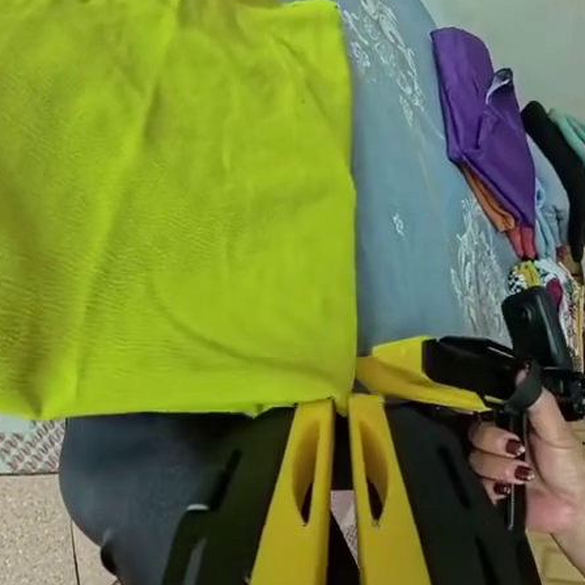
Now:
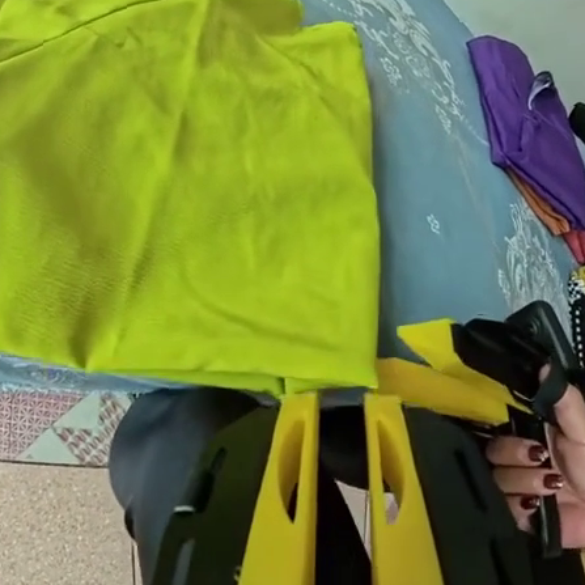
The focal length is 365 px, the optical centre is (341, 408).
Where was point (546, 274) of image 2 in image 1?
[490, 270]
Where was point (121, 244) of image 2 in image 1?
[75, 254]
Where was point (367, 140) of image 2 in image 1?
[348, 134]
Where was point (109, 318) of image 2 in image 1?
[63, 351]
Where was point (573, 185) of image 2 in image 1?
[522, 183]
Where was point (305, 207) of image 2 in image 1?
[286, 209]
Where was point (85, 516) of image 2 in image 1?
[23, 528]
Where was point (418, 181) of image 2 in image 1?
[383, 176]
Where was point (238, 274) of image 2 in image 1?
[214, 288]
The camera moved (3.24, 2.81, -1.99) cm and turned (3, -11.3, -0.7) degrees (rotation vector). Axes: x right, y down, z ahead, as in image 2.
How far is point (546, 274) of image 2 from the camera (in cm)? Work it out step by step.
Match in image 1: (490, 270)
Lens distortion: too large to triangulate
Depth ~ 73.5 cm
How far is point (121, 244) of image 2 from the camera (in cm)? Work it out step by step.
Match in image 1: (75, 254)
Lens distortion: too large to triangulate
Depth ~ 15.4 cm
